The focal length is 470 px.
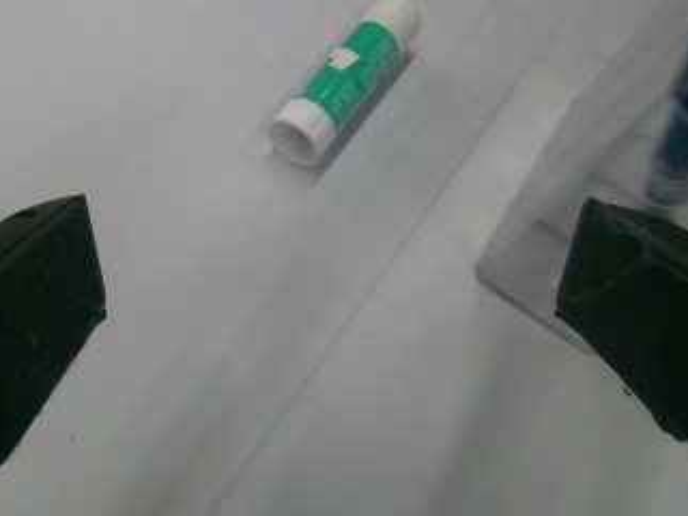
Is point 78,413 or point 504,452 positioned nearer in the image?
point 78,413

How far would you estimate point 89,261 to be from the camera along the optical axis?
0.08 metres

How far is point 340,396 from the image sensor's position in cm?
16.8

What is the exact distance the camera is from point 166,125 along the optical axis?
20.1 centimetres

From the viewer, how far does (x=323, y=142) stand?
0.627 feet

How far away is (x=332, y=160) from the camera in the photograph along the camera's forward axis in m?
0.21

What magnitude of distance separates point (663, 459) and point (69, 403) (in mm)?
212

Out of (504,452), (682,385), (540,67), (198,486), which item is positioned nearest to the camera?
(682,385)

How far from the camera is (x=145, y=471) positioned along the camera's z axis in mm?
145

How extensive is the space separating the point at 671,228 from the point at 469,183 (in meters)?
0.14

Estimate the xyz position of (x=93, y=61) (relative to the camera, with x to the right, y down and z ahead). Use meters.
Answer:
(-0.118, -0.093, 0.208)

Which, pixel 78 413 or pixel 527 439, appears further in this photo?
pixel 527 439

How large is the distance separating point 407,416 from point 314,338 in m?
0.04

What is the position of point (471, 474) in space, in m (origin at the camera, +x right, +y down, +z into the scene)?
(0.044, 0.075, 0.166)

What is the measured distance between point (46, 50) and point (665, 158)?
0.24 m

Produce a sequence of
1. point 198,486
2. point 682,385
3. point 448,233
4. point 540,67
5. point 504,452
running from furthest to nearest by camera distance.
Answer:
point 540,67, point 448,233, point 504,452, point 198,486, point 682,385

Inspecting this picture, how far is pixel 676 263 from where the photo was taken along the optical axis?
7.0 cm

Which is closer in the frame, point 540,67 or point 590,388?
point 590,388

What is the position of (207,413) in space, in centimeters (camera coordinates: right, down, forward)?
(-4.7, 5.4, 15.7)

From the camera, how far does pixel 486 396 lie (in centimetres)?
17.8

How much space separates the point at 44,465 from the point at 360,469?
0.10 m

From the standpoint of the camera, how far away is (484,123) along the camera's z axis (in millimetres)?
234

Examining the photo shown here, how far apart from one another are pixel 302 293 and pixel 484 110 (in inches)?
5.28
